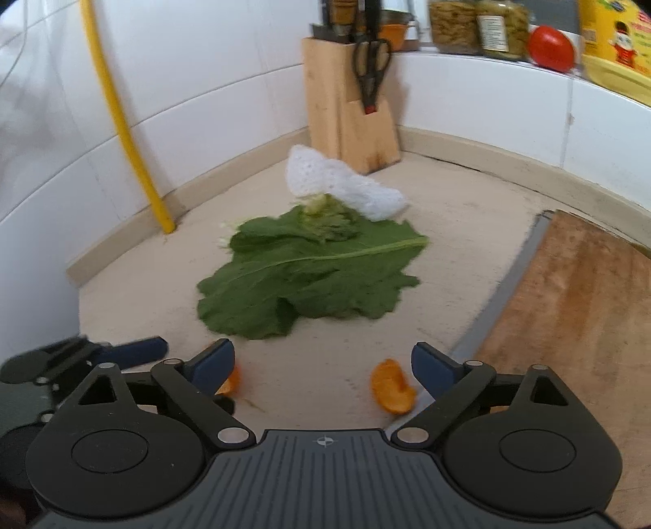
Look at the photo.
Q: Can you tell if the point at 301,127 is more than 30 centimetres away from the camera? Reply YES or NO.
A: YES
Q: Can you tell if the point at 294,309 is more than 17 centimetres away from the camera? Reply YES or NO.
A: YES
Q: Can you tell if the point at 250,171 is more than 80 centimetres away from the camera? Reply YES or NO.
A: NO
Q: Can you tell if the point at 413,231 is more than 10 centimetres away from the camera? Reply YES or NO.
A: YES
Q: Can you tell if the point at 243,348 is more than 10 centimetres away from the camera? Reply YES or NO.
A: YES
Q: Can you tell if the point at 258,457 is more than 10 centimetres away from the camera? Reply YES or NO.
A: NO
